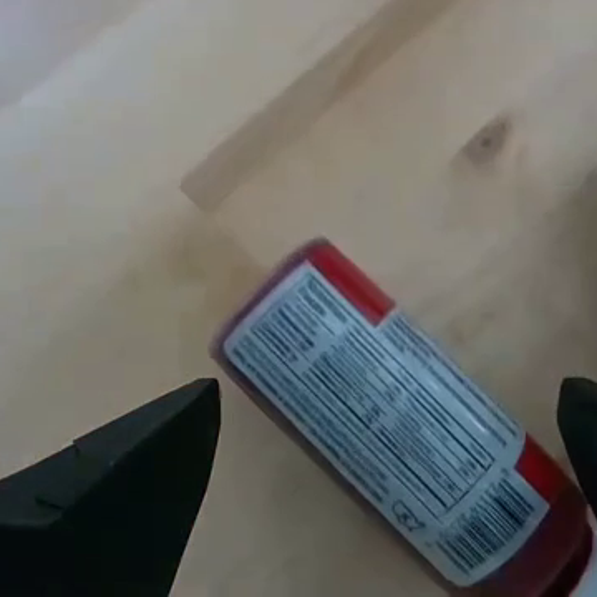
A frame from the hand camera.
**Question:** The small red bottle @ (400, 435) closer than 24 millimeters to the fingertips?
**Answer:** yes

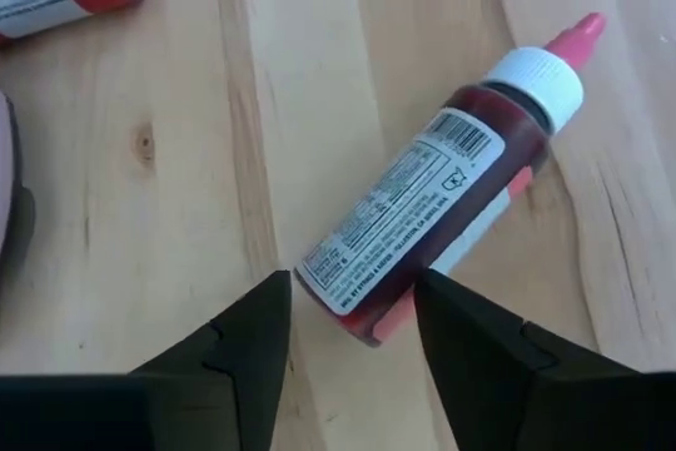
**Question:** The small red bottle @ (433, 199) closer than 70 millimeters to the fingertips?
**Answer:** yes

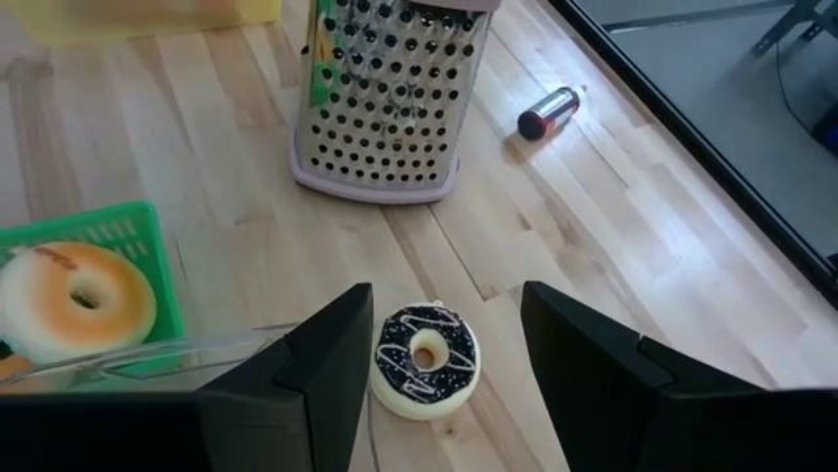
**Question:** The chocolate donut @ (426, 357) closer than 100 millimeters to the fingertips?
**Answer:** no

